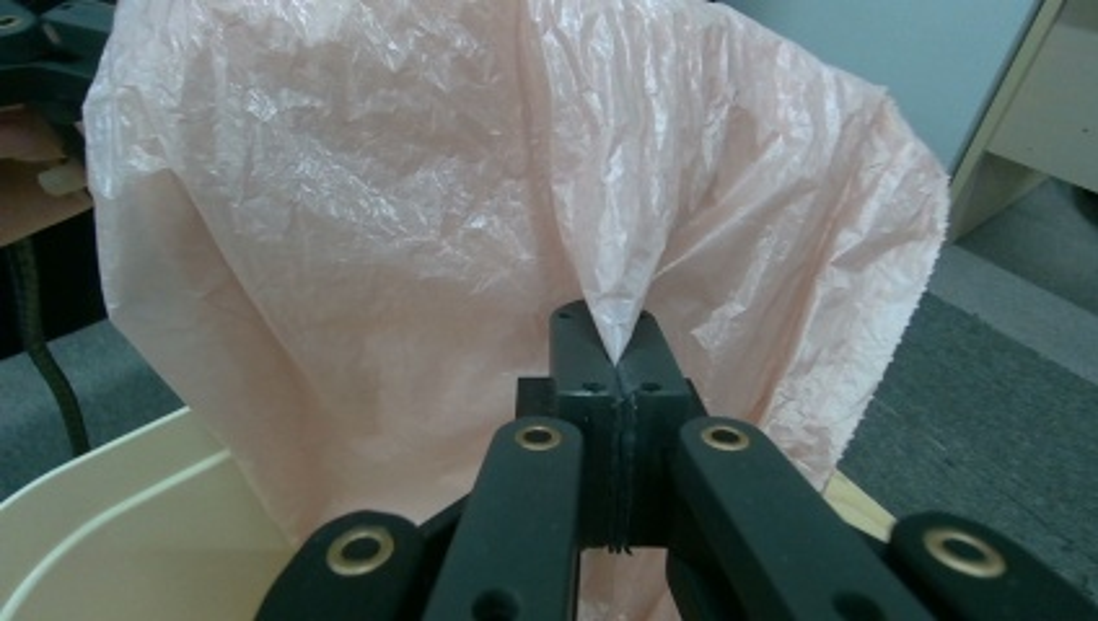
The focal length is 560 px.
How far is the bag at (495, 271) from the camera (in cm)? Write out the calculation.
Actual size ≈ 16.2 cm
Edge pixels: (102, 271), (930, 271)
Size in pixels = 930 - 102 = 828 px
Depth = focal length · actual size / size in pixels = 560 · 16.2 / 828 = 11.0 cm
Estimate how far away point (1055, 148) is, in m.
1.105
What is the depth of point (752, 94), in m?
0.116
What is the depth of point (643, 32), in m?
0.105
